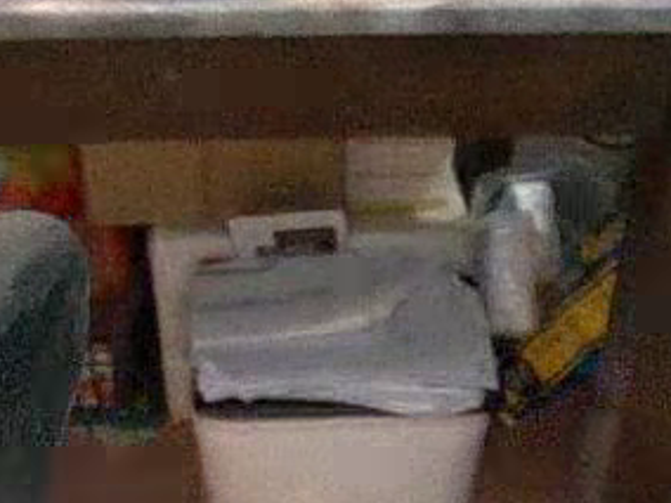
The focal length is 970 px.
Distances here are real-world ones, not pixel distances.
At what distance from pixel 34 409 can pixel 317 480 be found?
0.992m

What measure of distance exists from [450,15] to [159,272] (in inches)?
27.12

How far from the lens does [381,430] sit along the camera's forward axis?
1.006 m

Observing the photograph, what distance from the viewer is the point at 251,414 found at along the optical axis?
99.1 cm

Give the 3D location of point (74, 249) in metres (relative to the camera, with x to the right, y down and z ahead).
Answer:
(-0.026, 0.000, 0.097)

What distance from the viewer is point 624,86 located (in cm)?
59.7

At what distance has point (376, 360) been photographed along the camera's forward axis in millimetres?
1002

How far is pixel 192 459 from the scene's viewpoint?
4.033 ft

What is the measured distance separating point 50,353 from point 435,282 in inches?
40.27

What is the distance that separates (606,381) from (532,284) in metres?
0.372

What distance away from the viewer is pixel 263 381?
974 millimetres

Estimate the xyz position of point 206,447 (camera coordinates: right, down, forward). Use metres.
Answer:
(-0.134, 0.203, 1.012)

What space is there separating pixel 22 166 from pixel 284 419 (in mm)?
463

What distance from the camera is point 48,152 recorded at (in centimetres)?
115.4

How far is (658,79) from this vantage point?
59.8 centimetres

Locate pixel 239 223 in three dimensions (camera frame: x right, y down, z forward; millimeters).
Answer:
(-108, -34, 1091)

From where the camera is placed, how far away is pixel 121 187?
1124 millimetres
